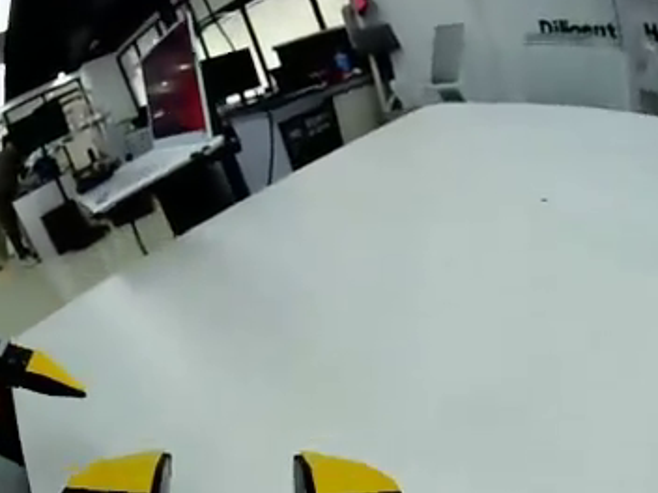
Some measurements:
depth from camera for the point at [253, 112]
I need it in cm. Roughly is fine.
Answer:
193
At what distance from the camera does the point at [96, 458] appear in cm? Roughly is fine.
Answer:
23
Calculate the distance from the point at [429, 365] to the point at [227, 249]. I need it in cm. Roughly is fine.
Answer:
34
Which object has the greater depth, the point at [429, 365] or the point at [85, 195]?
Answer:
point at [85, 195]
